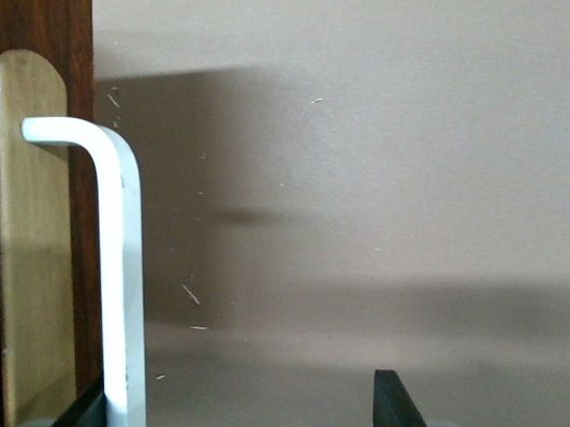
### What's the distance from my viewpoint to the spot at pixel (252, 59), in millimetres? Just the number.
263

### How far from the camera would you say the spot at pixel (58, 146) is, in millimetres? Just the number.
141

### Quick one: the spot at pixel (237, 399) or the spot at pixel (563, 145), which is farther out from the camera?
spot at pixel (237, 399)

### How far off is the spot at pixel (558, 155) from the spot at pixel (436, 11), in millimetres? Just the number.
106

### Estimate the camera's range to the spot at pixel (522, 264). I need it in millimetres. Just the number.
237

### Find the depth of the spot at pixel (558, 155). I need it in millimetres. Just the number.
231

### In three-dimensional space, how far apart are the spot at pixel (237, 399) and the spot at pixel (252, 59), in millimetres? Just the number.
223

